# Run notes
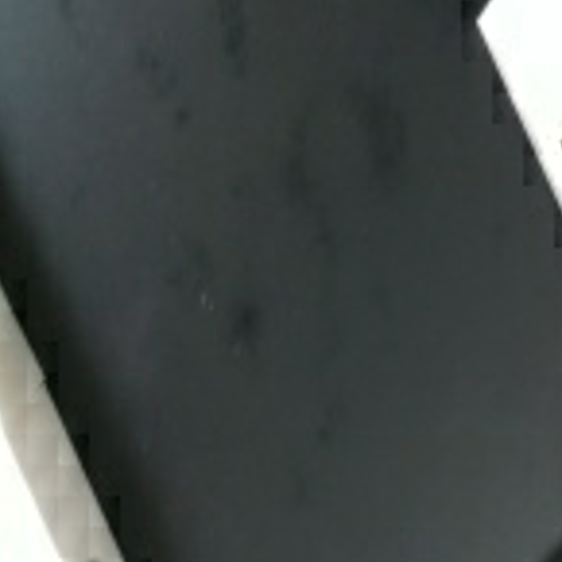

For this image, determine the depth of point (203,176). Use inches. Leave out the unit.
8.4

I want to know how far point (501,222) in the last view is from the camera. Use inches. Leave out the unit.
8.2

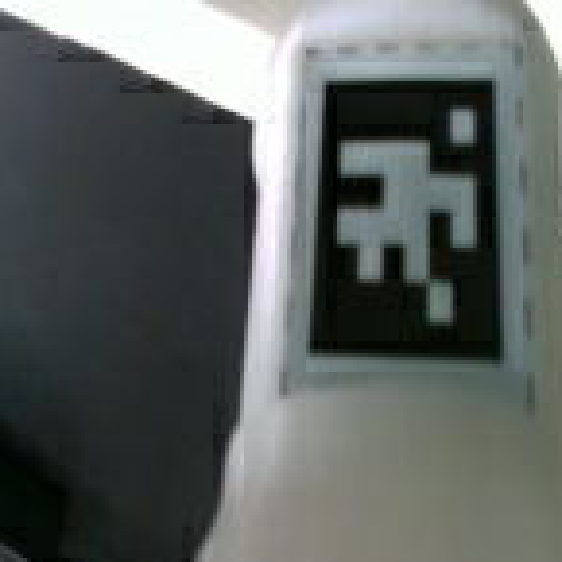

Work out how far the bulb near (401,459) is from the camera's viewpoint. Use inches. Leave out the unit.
2.5

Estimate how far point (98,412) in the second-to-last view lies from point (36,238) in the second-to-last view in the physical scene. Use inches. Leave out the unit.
1.6

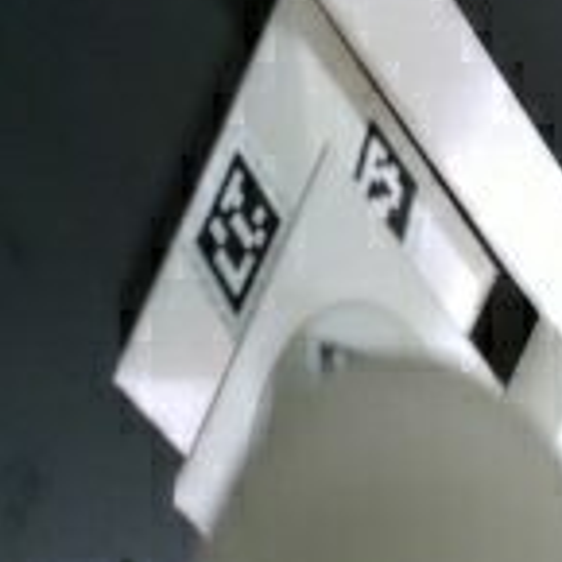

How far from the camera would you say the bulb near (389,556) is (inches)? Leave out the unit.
2.9

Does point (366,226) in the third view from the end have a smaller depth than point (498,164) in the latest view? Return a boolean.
false

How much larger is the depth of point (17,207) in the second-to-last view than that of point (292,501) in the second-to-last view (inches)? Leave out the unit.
8.3

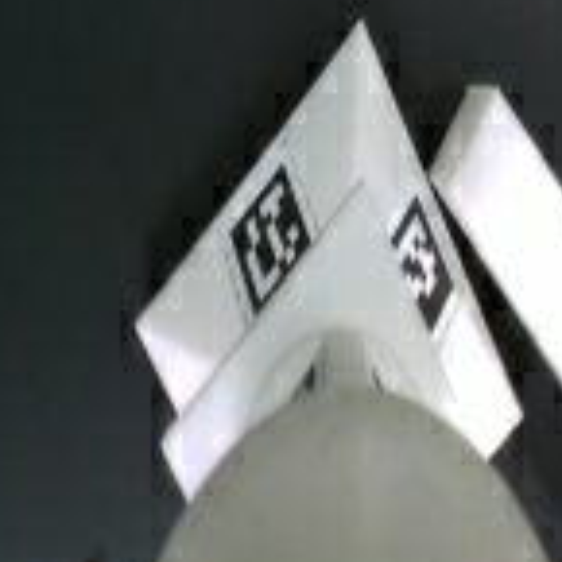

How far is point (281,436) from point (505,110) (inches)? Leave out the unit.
4.1

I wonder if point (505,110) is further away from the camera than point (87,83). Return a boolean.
false

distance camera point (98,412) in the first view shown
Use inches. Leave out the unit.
8.8

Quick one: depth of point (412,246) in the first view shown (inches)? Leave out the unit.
8.3

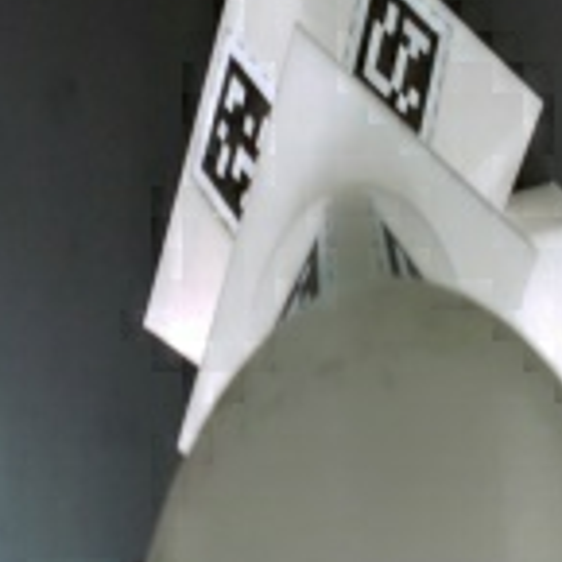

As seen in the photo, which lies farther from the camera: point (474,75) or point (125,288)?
point (125,288)

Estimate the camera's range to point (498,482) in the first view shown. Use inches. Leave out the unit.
8.5

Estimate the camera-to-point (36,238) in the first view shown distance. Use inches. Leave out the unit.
8.7

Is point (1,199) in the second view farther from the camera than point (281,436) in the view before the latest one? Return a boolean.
true

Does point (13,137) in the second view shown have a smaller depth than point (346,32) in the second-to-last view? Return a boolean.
false

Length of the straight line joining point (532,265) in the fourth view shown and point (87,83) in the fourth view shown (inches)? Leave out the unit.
5.3

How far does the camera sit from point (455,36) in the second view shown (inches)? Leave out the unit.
3.2

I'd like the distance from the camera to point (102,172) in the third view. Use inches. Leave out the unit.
7.4

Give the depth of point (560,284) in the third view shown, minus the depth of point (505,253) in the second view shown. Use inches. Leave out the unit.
4.2

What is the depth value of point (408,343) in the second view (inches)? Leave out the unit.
2.8

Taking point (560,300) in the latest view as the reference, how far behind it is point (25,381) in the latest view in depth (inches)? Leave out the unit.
1.7

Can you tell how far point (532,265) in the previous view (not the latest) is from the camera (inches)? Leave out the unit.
6.3

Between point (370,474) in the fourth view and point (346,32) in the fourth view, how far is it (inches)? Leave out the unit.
4.9

